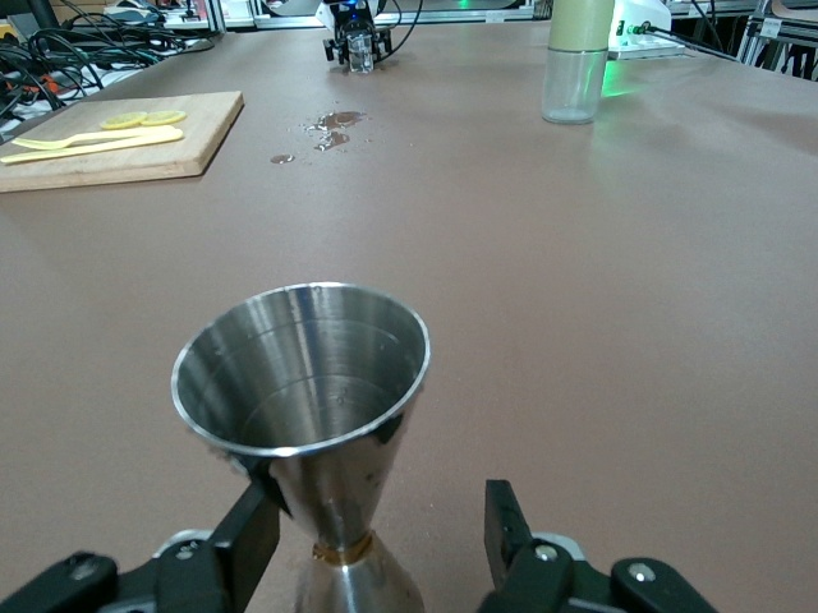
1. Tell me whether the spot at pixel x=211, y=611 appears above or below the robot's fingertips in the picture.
below
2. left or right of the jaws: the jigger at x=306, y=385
left
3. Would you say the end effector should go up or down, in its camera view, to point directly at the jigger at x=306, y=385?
up
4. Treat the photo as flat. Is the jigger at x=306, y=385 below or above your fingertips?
above
